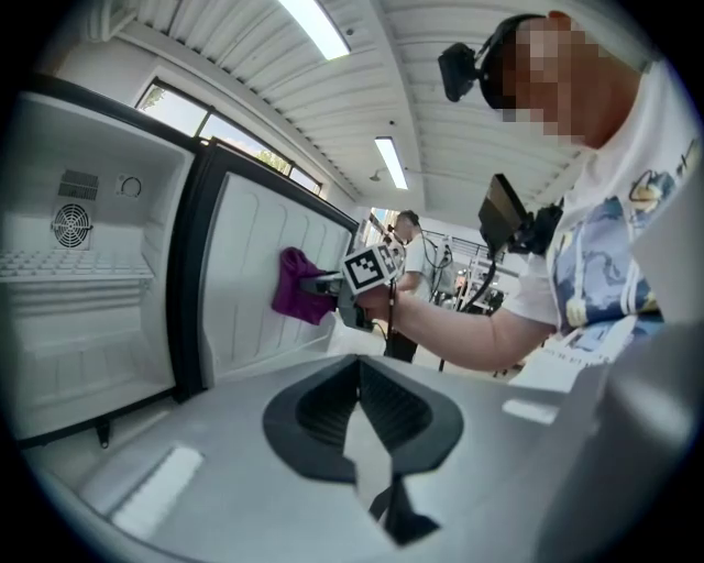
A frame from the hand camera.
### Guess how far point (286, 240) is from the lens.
29.8 centimeters

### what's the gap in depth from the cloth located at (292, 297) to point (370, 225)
385.4 centimeters

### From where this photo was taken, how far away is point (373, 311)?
30.3 centimeters

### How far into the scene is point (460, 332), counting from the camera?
25.5 centimeters

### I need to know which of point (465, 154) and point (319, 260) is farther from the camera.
point (465, 154)

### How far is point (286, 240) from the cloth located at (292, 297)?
11.9 centimeters

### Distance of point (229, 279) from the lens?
22.3 centimeters

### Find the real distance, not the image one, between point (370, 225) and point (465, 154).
282.6 centimeters

